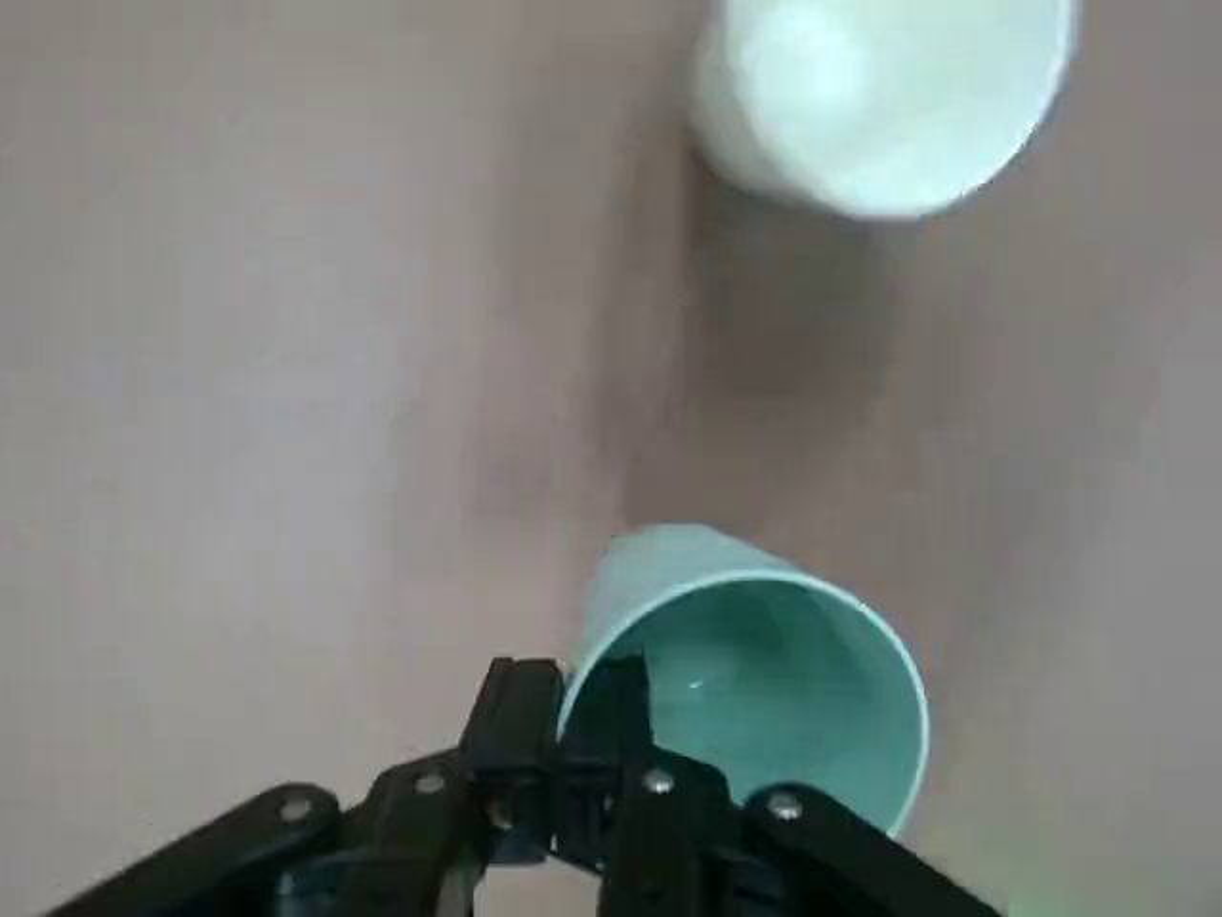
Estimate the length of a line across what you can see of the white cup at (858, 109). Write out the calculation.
Physical size ≈ 9.2 cm
Edge pixels: (694, 109), (1047, 109)
Size in pixels = 1047 - 694 = 353 px
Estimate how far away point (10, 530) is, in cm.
23.5
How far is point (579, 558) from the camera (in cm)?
26.6
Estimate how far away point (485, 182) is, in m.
0.227
